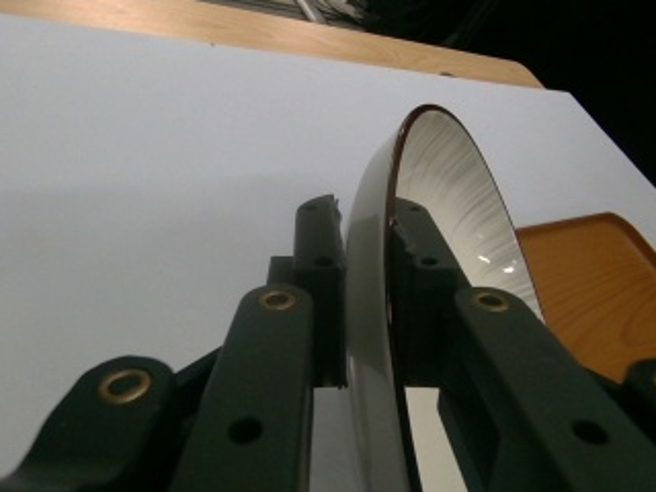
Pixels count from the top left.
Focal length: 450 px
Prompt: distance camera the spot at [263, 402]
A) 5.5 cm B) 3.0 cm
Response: A

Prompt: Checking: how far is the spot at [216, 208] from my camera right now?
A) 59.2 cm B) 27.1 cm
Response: B

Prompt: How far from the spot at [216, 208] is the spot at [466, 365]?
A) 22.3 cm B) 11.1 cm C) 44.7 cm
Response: A

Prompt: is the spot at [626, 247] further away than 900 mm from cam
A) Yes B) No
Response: B

